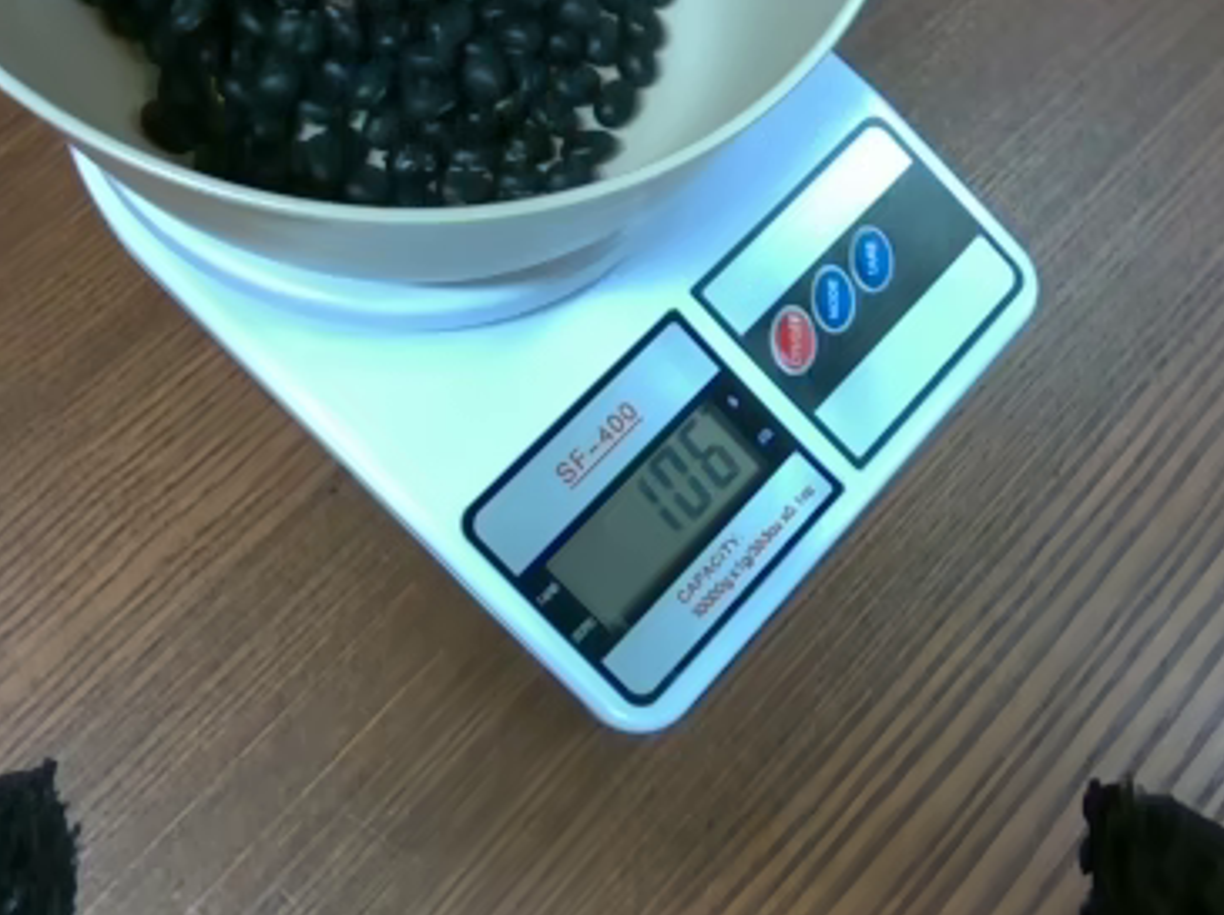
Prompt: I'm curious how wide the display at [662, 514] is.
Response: 2.0 centimeters.

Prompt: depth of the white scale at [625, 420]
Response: 23.6 centimeters.

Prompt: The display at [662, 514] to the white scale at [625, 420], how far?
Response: 2.2 centimeters.

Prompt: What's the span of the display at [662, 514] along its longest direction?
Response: 5.0 centimeters.

